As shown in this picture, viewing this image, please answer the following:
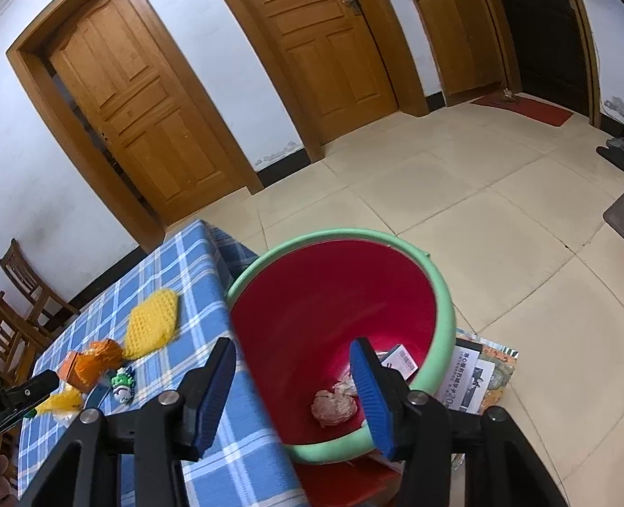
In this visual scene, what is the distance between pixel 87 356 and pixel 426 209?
116.8cm

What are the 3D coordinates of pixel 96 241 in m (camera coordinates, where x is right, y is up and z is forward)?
(-1.580, 0.117, 1.653)

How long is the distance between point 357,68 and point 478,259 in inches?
65.30

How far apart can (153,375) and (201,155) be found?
1.876 metres

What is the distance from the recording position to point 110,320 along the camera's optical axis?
356mm

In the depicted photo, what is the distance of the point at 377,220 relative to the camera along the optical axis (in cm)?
116.9

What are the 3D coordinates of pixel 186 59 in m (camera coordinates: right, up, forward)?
(-0.685, 1.124, 1.223)

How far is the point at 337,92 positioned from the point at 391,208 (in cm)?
115.7

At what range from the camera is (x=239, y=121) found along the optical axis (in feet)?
5.062

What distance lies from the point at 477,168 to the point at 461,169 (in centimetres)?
8.4

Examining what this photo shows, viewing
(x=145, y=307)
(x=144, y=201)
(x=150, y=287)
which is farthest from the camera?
(x=144, y=201)

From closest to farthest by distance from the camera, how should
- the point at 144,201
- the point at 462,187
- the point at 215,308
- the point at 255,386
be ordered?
1. the point at 255,386
2. the point at 215,308
3. the point at 462,187
4. the point at 144,201

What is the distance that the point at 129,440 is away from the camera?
55mm

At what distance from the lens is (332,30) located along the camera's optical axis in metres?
1.529

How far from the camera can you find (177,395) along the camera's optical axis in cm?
7.1

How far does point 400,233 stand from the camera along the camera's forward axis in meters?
1.058

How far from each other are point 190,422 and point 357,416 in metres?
0.379

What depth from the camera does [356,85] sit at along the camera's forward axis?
1.814m

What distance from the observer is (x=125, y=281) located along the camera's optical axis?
0.426 m

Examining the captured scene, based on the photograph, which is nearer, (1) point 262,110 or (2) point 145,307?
(2) point 145,307

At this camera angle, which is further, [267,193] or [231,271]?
[267,193]

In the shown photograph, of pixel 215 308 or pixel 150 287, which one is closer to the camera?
pixel 215 308

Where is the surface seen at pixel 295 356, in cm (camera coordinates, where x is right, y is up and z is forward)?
(-2.4, -15.3, 40.4)
